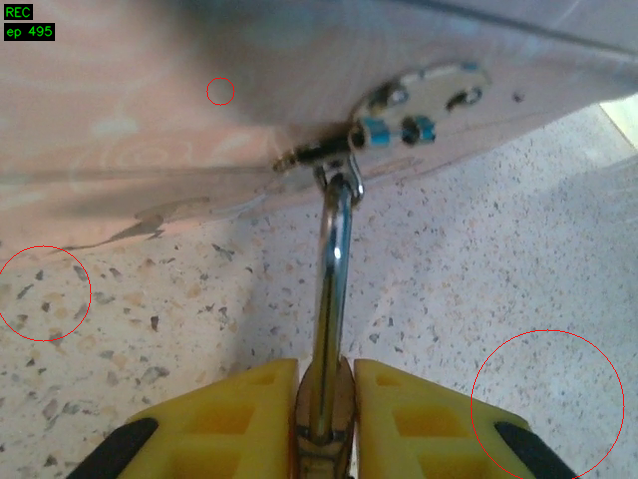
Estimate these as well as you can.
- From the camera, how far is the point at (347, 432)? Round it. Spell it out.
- seven centimetres
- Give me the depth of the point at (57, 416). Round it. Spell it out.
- eight centimetres
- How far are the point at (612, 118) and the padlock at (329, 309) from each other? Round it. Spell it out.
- forty-one centimetres
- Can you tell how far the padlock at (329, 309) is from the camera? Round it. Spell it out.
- six centimetres
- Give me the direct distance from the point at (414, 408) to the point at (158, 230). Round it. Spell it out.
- seven centimetres
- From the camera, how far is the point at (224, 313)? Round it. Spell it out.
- eleven centimetres
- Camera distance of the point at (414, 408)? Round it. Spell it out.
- seven centimetres
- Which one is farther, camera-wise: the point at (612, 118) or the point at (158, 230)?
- the point at (612, 118)
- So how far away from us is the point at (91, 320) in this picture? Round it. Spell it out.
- nine centimetres
